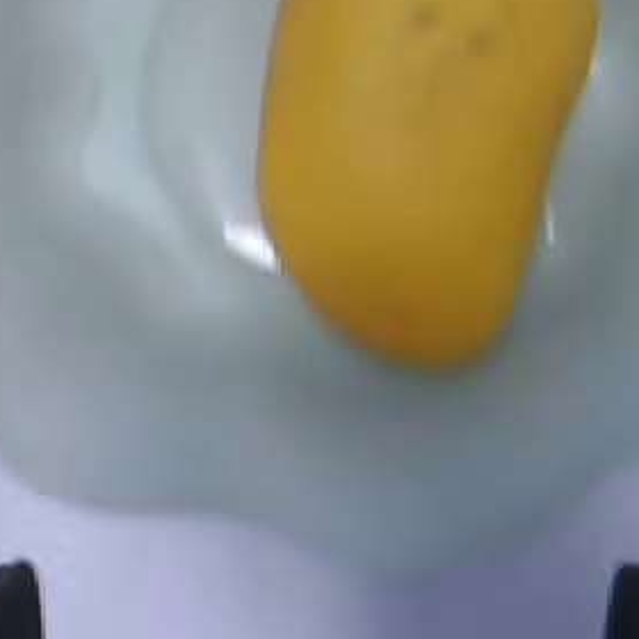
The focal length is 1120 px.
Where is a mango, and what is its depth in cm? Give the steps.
Location: (430, 92)
Edges: (270, 67), (569, 122)
Size in pixels = sqrt((569 - 270)**2 + (122 - 67)**2) = 304 px
Physical size ~ 6.0 cm
Distance = focal length * physical size / size in pixels = 1120 * 6.0 / 304 = 22.1 cm
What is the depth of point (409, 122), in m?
0.201
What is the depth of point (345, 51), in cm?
20.2
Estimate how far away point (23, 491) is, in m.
0.259
